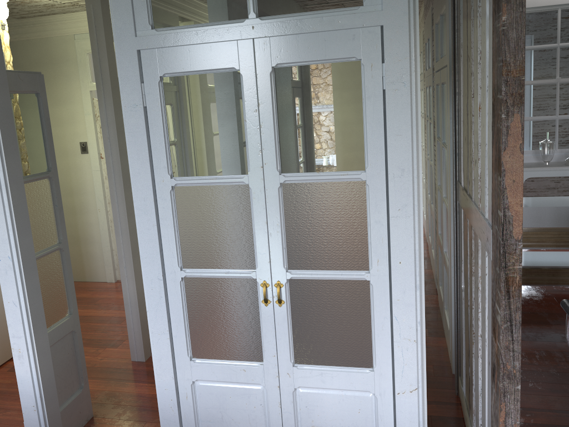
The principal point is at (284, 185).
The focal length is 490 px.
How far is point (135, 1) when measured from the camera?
209cm

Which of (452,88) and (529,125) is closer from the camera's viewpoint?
(452,88)

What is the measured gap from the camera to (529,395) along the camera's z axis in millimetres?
3093

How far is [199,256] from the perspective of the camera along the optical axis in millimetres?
2258

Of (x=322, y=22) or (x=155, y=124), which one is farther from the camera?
(x=155, y=124)

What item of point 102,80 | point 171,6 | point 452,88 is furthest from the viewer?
point 102,80

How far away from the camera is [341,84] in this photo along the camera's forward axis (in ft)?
6.50

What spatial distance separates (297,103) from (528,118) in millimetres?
3347

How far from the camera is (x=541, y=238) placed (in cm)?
434

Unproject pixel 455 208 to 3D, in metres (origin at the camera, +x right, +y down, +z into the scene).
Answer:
(1.02, 0.13, 2.94)

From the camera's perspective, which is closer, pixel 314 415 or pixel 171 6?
pixel 171 6

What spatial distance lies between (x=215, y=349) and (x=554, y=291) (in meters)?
3.68

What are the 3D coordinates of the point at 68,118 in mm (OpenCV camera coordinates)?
(-2393, -752, 5455)

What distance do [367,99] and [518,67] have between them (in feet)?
1.87

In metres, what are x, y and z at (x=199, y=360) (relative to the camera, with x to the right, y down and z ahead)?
(-0.41, 0.83, 2.36)

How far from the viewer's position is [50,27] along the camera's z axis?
5.28m

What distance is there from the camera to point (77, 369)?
3.07m

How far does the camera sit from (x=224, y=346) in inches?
91.1

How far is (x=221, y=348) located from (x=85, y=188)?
3.86 meters

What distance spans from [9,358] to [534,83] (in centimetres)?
510

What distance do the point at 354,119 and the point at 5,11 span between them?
11.1 ft

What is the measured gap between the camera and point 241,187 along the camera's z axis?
215cm

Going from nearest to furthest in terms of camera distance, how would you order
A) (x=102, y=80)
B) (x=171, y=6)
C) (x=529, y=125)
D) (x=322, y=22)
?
(x=322, y=22) < (x=171, y=6) < (x=102, y=80) < (x=529, y=125)
